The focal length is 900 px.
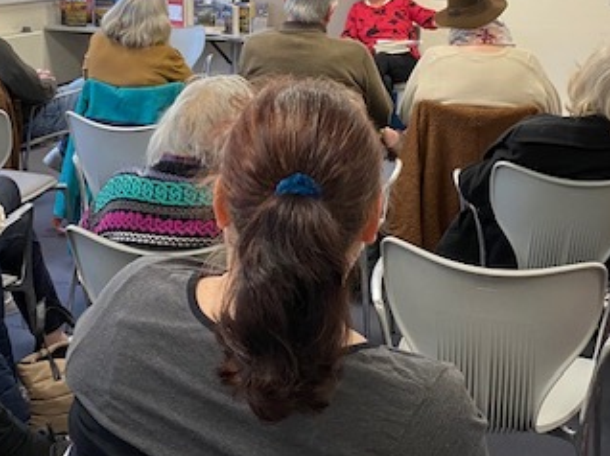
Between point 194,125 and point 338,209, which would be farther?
point 194,125

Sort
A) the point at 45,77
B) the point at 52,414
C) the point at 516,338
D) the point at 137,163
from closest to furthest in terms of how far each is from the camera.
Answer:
the point at 516,338 → the point at 52,414 → the point at 137,163 → the point at 45,77

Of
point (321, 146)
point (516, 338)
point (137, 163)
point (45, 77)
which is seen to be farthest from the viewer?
point (45, 77)

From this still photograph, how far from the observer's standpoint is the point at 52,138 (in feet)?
20.1

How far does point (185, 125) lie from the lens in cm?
206

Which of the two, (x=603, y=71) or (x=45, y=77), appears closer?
(x=603, y=71)

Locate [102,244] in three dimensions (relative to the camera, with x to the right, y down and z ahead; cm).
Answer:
(-46, 4, 204)

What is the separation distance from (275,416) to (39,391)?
1668 millimetres

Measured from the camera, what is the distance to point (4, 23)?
21.1 feet

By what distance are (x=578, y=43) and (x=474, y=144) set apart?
12.5ft

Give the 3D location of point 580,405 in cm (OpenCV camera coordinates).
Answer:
(60, 38, 203)

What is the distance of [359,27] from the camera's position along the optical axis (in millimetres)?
6202

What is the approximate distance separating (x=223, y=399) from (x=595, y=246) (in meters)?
1.98

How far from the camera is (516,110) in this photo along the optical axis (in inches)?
124

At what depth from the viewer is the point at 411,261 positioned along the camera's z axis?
1.93 metres

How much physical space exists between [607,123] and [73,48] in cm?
538

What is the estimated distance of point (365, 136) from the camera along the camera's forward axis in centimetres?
100

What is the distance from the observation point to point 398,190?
336cm

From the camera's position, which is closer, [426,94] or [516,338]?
[516,338]

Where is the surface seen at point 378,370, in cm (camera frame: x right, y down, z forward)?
(8, 15, 98)

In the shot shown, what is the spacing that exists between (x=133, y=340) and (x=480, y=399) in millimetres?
1151

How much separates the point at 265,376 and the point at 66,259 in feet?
10.8

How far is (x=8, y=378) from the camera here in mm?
2074
